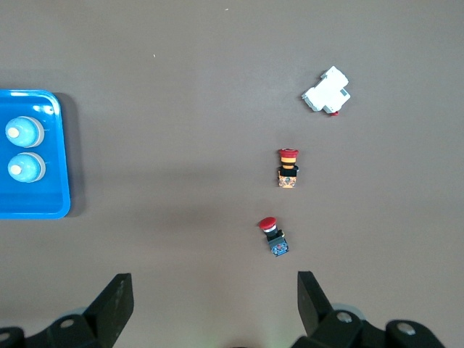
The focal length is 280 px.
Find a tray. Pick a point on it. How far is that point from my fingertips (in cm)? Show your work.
Where the fingertips would meet: pixel (215, 277), depth ≈ 16.4 cm
Tray: pixel (44, 199), depth ≈ 60.8 cm
Forward = object depth - fingertip depth = 60.8 - 16.4 = 44.4 cm
Right of the fingertips ≈ -40.3 cm
Down from the fingertips ≈ -0.8 cm
Distance = √(forward² + right² + down²) = √(44.4² + (-40.3)² + (-0.8)²) = 60.0 cm
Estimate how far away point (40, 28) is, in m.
0.551
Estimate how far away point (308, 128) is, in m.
0.575
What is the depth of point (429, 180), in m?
0.587
